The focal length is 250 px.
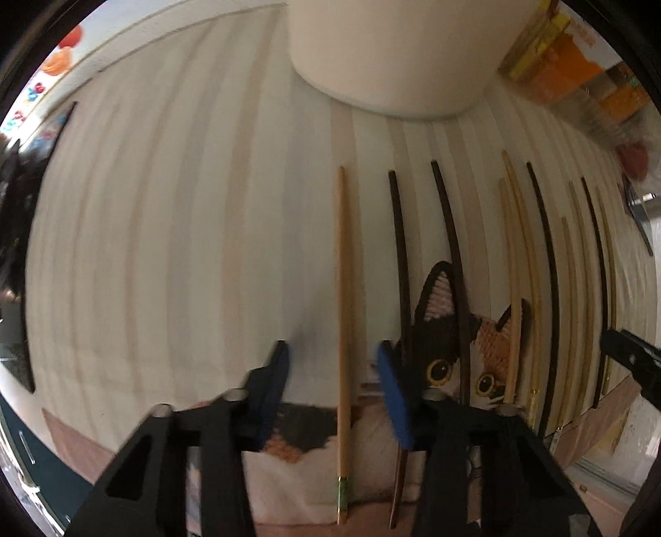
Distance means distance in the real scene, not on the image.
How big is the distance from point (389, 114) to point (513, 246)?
129 mm

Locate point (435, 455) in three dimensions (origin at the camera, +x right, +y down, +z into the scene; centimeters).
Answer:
(2.7, 4.7, 5.4)

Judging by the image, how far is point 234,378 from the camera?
0.131 metres

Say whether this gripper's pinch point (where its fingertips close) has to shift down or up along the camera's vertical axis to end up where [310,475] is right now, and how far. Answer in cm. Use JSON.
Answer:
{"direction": "down", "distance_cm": 8.1}

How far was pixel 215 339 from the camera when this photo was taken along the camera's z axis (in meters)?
0.134

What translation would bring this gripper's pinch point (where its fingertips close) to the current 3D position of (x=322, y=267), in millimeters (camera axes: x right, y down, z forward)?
(-8, -43, 9)

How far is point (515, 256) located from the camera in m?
0.143

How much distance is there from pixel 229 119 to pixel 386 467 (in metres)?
0.264

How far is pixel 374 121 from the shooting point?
154mm

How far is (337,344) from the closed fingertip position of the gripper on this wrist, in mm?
4

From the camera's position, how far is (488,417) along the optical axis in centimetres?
6.6

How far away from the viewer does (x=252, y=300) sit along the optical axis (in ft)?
0.449

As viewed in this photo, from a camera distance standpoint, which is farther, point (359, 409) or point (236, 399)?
point (359, 409)

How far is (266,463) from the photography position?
0.119 meters

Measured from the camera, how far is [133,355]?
0.127 m

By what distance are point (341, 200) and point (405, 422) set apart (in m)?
0.120

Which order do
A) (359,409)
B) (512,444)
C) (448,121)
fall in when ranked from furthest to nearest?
(448,121) → (359,409) → (512,444)

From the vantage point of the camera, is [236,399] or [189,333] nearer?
[236,399]

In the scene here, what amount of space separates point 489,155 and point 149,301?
0.886 ft

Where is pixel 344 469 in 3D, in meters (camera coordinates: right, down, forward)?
(0.004, 0.110, 0.120)

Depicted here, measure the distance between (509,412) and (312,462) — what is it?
110 millimetres

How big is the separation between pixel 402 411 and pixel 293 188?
13.4 centimetres

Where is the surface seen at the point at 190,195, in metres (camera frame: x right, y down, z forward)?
(-0.100, -0.059, 0.144)

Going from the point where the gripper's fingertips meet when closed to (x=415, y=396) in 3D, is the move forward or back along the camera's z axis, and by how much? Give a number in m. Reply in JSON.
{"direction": "back", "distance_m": 0.050}

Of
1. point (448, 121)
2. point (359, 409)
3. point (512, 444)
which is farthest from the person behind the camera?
point (448, 121)

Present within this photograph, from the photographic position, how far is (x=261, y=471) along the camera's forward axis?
0.118 meters
